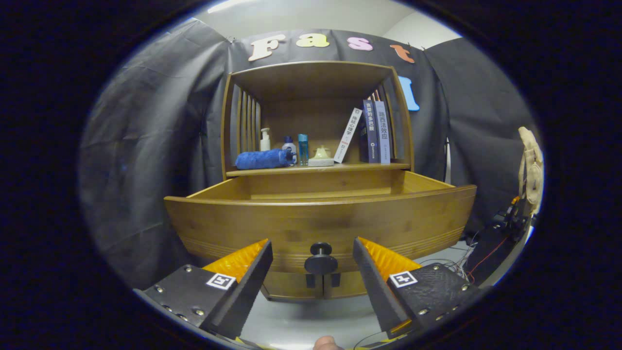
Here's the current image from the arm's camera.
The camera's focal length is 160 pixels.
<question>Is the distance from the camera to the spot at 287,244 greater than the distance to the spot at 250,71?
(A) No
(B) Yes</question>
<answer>A</answer>
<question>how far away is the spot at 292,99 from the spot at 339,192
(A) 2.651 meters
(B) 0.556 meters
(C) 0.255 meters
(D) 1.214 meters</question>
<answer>B</answer>
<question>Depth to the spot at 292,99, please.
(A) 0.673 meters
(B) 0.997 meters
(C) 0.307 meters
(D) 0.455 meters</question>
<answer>A</answer>
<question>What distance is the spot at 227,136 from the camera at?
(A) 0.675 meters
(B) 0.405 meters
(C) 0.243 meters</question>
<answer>B</answer>
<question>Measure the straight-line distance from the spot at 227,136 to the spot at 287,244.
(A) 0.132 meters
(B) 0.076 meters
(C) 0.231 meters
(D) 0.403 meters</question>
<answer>D</answer>
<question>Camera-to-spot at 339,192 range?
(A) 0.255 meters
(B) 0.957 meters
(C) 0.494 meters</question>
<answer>C</answer>
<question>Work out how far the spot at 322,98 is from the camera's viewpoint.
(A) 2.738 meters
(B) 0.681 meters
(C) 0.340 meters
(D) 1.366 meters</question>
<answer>B</answer>
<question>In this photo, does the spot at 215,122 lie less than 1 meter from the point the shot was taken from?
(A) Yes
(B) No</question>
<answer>A</answer>
